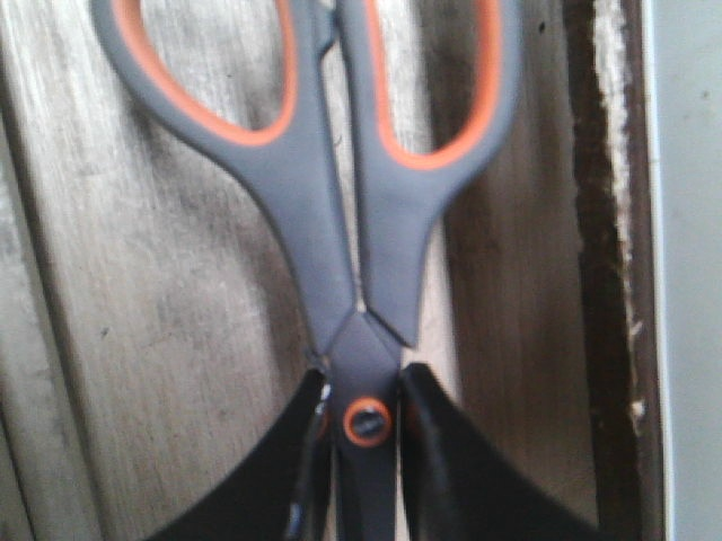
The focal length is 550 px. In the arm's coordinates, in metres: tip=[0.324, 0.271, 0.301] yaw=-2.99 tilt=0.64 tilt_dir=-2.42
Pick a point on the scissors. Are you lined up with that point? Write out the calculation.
Scissors: pixel (359, 411)
Where the gripper would land, going straight down: (368, 408)
Offset right in the image ~ -0.008 m
Offset up in the image ~ 0.003 m
Image right, in the arm's axes = (cos(yaw), sin(yaw)) = (cos(-2.99), sin(-2.99)) = (-0.989, -0.151)
Image up, in the arm's axes = (-sin(yaw), cos(yaw)) = (0.151, -0.989)
Move = offset right * image right + offset up * image up = -0.008 * (-0.989, -0.151) + 0.003 * (0.151, -0.989) = (0.008, -0.002) m
Target = tip + move = (0.324, 0.271) + (0.008, -0.002) = (0.332, 0.269) m
Distance to move = sqrt(0.008**2 + (-0.002)**2) = 0.008 m
Lined up (within 0.02 m)? 0.008 < 0.02, so yes
